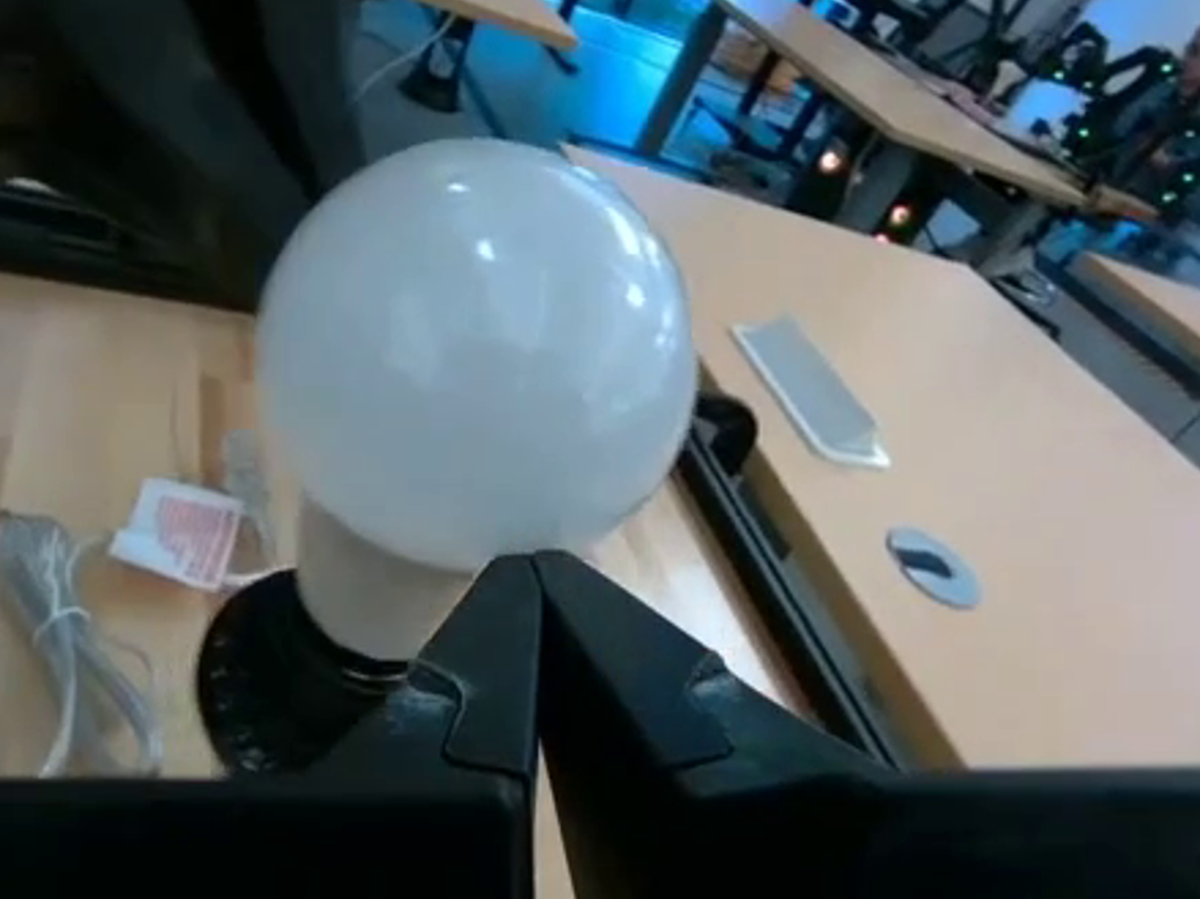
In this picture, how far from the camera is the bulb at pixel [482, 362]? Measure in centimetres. Around 10.5cm
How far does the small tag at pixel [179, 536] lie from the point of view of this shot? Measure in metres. Around 0.425m
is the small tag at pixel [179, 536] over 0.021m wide Yep
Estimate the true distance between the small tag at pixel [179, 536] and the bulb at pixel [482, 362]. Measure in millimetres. Around 354mm
